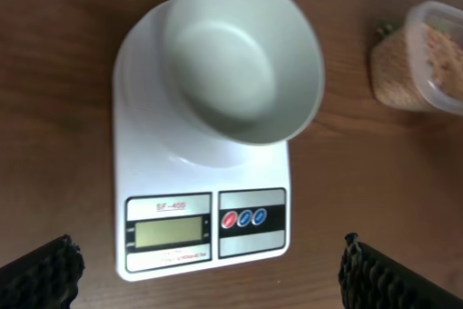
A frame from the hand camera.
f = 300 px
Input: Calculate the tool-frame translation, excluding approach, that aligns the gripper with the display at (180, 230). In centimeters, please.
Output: left: 2.5 centimeters, down: 8.0 centimeters
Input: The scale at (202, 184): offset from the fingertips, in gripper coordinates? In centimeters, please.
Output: left: 0.8 centimeters, down: 5.3 centimeters, forward: 13.0 centimeters
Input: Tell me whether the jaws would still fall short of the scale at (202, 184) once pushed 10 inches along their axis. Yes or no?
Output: no
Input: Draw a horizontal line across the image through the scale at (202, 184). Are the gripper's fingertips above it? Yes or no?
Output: no
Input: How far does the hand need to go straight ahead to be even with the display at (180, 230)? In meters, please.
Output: 0.107 meters
